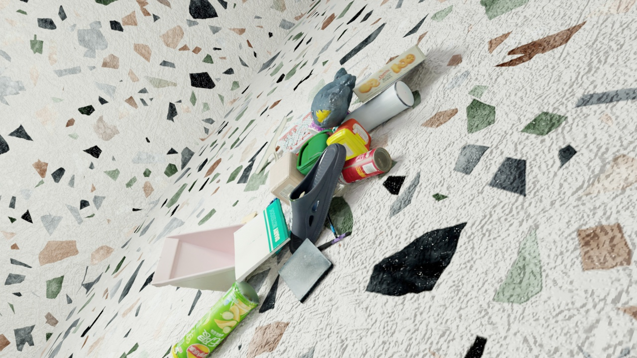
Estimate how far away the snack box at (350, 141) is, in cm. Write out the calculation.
Edges: (338, 126), (366, 152)
Real size ≈ 9.0 cm
Apparent size = √((366 - 338)² + (152 - 126)²) = 38 px
Focal length ≈ 460 px
Distance = focal length × real size / apparent size = 460 × 9.0 / 38 = 108.9 cm
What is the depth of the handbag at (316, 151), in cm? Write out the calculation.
Edges: (329, 129), (299, 171)
Real size ≈ 13.8 cm
Apparent size = √((329 - 299)² + (171 - 129)²) = 52 px
Distance = focal length × real size / apparent size = 460 × 13.8 / 52 = 122.1 cm
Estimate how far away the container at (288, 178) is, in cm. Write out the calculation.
Edges: (296, 154), (274, 195)
Real size ≈ 12.5 cm
Apparent size = √((296 - 274)² + (195 - 154)²) = 47 px
Distance = focal length × real size / apparent size = 460 × 12.5 / 47 = 122.3 cm
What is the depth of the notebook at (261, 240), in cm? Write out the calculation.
Edges: (277, 199), (237, 280)
Real size ≈ 21.3 cm
Apparent size = √((277 - 237)² + (280 - 199)²) = 90 px
Distance = focal length × real size / apparent size = 460 × 21.3 / 90 = 108.9 cm
